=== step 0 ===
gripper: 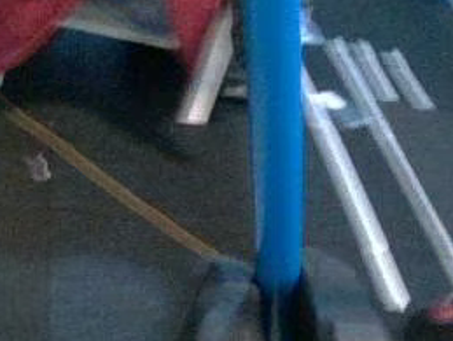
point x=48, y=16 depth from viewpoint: 1202 millimetres
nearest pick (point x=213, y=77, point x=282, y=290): Point x=282, y=290
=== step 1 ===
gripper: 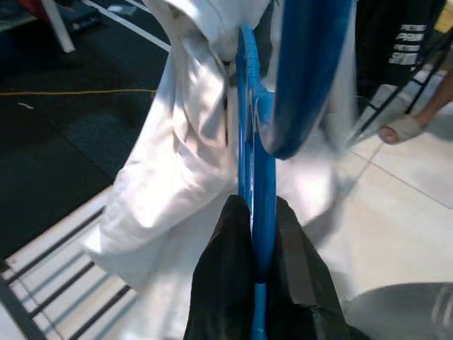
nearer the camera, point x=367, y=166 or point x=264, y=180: Point x=264, y=180
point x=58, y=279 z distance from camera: 772 millimetres
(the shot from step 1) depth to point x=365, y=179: 1024 millimetres
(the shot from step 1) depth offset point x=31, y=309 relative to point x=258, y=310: 654 millimetres
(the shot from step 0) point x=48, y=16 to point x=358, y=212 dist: 751 millimetres
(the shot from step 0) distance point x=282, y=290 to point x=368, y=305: 11 millimetres
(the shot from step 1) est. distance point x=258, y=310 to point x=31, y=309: 884 millimetres
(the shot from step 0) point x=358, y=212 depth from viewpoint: 1533 millimetres
